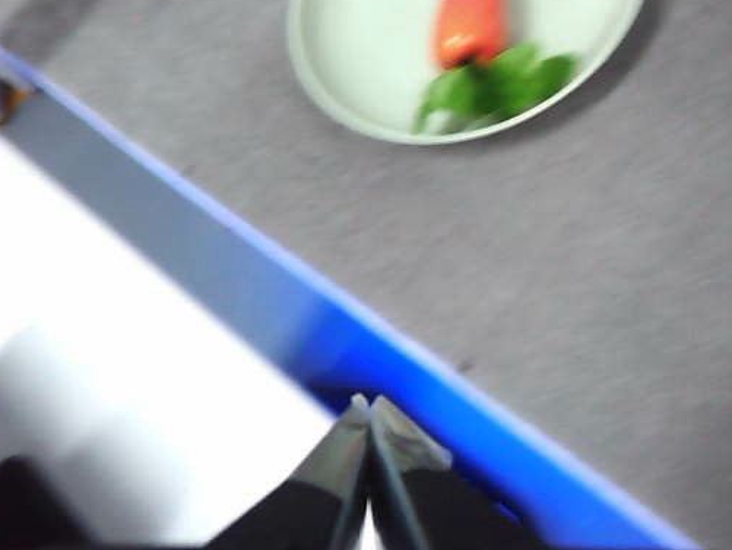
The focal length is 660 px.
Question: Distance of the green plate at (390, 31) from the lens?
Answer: Approximately 40.1 cm.

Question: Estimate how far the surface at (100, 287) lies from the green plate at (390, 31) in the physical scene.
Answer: Approximately 23.4 cm.

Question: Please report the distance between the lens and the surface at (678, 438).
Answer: Approximately 28.8 cm.

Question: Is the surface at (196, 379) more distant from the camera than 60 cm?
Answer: No.

